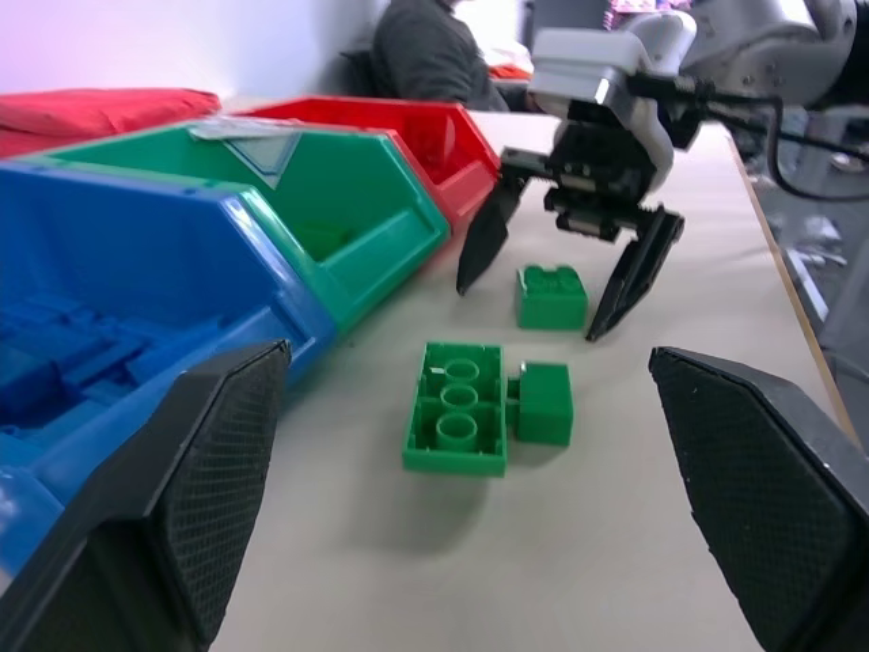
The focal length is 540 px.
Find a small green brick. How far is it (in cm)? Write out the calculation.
Location: (550, 295)
Edge pixels: (516, 297), (587, 297)
Size in pixels = 587 - 516 = 71 px
Physical size ≈ 3.4 cm
Distance = focal length · physical size / size in pixels = 540 · 3.4 / 71 = 25.9 cm
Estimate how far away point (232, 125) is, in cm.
31.5
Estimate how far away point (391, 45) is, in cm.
110.0
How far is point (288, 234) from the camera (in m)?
0.211
